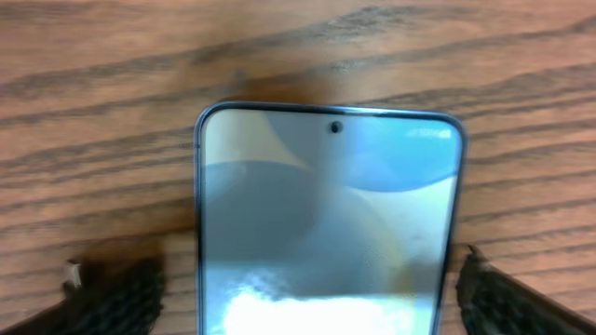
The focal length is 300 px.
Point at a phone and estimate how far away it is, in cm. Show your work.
Position in the image: (325, 205)
Edge pixels: (196, 218), (453, 218)
Apparent span = 453 - 196 = 257 px
Actual span ≈ 8.3 cm
Distance = focal length × actual span / apparent span = 300 × 8.3 / 257 = 9.7 cm
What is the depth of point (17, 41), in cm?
8.5
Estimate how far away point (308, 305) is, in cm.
10.0
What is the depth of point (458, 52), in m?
0.090
